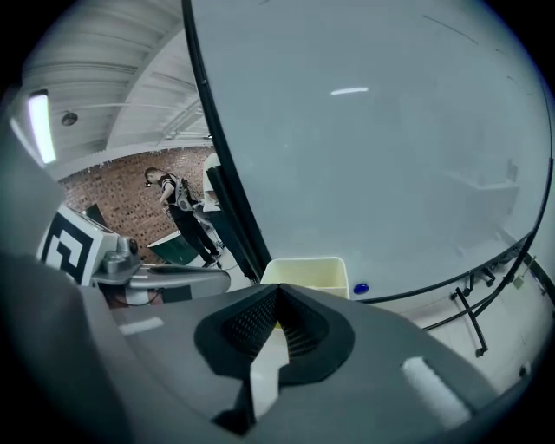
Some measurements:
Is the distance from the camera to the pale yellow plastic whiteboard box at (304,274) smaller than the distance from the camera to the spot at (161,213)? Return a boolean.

True

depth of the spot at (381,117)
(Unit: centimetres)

8.6 cm

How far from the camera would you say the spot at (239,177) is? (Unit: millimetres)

157 mm

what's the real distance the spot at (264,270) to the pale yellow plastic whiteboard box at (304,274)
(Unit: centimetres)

7.1 cm

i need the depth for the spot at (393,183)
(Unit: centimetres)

11.3 cm

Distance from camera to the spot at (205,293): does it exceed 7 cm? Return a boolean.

True

